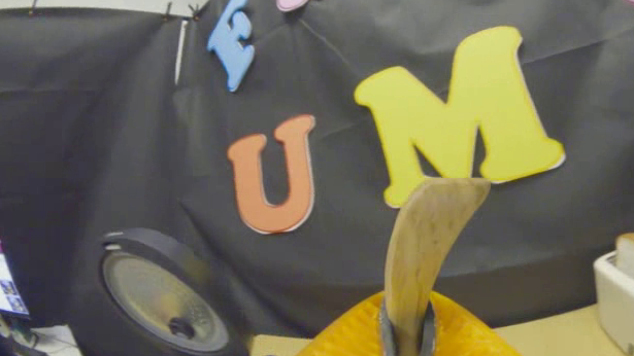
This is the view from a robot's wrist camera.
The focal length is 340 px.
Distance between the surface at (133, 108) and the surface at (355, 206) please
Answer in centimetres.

90.8 cm

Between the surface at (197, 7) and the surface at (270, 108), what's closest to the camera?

the surface at (270, 108)

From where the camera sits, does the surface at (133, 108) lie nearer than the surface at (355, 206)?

nope

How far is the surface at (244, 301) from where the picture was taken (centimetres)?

102.2 cm

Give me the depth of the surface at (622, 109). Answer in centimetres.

36.6 cm

